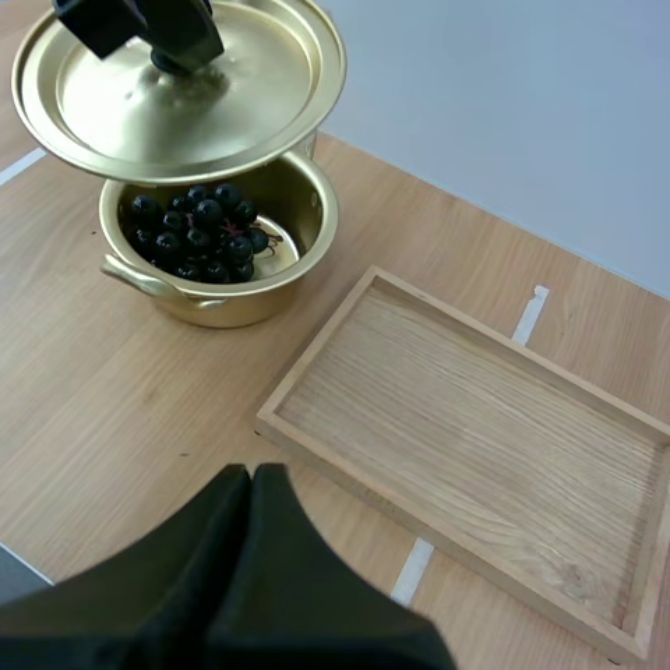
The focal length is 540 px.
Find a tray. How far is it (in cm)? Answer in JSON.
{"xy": [466, 419], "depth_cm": 38.3}
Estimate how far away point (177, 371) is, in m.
0.385
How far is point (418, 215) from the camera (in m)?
0.501
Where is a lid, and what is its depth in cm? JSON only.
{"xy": [145, 112], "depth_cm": 26.5}
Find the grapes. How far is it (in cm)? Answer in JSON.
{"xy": [201, 232], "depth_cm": 38.2}
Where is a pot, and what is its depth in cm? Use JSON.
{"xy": [215, 300], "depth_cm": 34.9}
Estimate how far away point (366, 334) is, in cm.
41.1
